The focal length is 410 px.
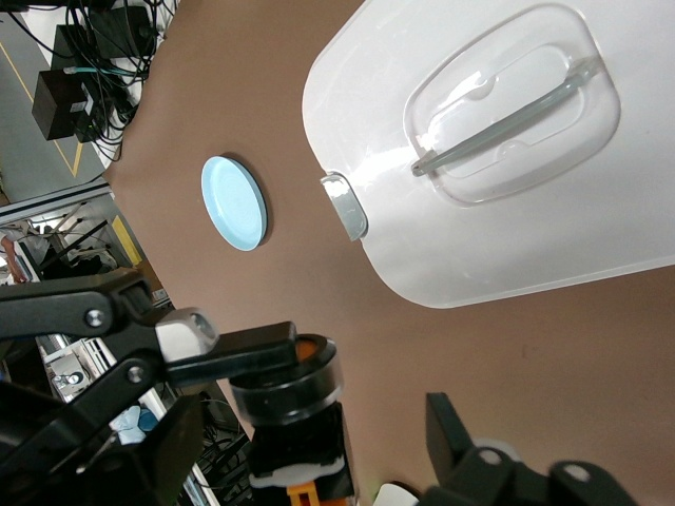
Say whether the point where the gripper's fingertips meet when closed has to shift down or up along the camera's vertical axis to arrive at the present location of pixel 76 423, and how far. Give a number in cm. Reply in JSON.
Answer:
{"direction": "down", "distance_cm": 2.3}

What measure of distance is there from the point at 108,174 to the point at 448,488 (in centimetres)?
132.4

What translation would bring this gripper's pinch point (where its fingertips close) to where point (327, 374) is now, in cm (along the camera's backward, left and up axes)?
(-3.7, -0.5, 0.1)

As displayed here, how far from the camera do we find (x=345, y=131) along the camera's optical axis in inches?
13.55

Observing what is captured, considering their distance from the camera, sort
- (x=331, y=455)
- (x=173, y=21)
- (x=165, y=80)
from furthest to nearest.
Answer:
(x=165, y=80) → (x=173, y=21) → (x=331, y=455)

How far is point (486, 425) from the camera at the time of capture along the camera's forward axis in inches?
22.58

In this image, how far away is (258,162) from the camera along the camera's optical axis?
685mm

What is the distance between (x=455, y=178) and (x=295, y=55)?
352 millimetres

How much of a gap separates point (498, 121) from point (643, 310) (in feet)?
0.884

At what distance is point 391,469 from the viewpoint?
786 millimetres

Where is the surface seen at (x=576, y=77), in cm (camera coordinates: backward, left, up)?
(-22.1, -12.9, 9.7)

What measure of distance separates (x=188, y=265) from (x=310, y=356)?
0.927 meters

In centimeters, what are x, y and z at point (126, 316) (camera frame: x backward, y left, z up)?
(-20.1, 10.6, -3.1)

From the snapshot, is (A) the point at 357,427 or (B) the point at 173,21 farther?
(A) the point at 357,427

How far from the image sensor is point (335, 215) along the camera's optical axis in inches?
24.07

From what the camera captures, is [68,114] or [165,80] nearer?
[165,80]

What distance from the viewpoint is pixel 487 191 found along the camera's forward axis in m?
0.286

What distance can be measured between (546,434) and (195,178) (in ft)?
2.498

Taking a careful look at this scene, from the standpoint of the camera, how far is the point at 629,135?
218 mm

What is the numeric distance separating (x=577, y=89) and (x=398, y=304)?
410mm

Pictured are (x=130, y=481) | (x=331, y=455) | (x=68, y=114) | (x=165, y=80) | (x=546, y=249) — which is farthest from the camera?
(x=68, y=114)

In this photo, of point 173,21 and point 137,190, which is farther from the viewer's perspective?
point 137,190

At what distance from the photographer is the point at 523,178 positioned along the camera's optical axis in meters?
0.265

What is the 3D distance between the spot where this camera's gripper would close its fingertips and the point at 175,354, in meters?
0.081

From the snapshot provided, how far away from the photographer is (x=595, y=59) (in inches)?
8.44

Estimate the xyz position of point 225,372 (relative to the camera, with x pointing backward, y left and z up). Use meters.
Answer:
(-0.200, 0.056, -0.058)

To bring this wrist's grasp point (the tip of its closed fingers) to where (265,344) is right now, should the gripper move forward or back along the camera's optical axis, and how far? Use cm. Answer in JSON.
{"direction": "forward", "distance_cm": 3.5}
